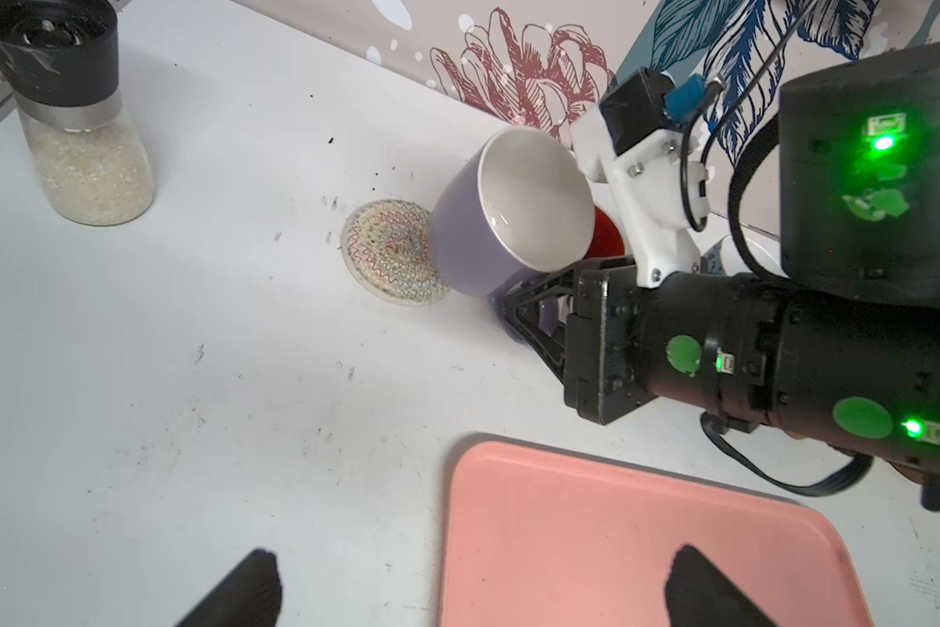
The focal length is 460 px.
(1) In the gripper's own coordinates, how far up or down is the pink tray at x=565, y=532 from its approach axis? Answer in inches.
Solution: 7.9 in down
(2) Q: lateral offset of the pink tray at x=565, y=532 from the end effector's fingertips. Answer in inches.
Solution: 2.8 in to the right
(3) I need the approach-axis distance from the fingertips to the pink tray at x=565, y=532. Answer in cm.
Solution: 16.7 cm
